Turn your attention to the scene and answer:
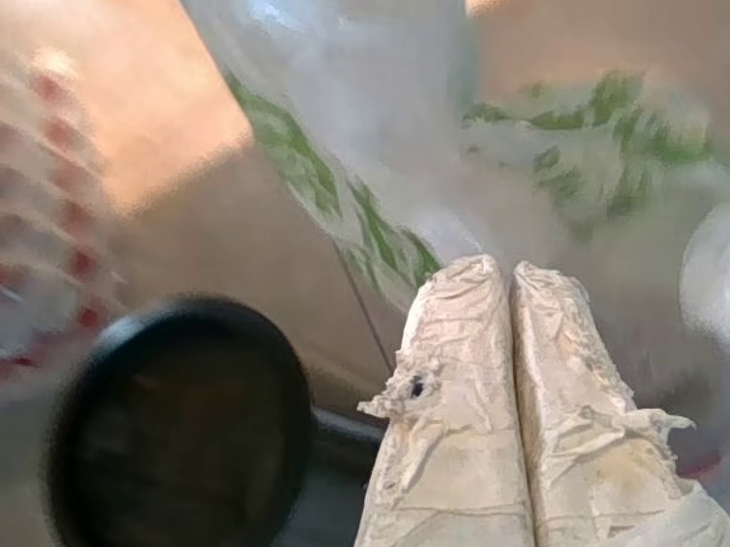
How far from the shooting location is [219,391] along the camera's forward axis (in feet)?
1.97

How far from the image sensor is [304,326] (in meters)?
0.92

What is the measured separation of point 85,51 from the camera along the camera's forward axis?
124.0cm

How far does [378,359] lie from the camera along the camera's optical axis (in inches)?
34.21

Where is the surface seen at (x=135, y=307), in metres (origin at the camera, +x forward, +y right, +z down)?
(1.019, -0.277, 0.044)

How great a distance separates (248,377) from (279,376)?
1.77 inches

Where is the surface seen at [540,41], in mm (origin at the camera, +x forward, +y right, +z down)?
(946, 200, -263)

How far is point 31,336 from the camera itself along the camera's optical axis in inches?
36.45

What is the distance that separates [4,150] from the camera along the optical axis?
94.6 cm

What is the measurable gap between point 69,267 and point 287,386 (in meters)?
0.48

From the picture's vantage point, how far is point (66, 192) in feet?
3.31

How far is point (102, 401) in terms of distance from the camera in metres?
0.61

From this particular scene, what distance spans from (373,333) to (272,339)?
336 mm

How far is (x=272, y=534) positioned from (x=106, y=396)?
187mm

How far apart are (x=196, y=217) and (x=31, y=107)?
24.0 centimetres

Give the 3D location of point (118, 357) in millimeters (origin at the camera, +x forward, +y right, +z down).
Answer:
(613, -179, 63)

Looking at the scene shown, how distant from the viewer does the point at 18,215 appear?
907mm
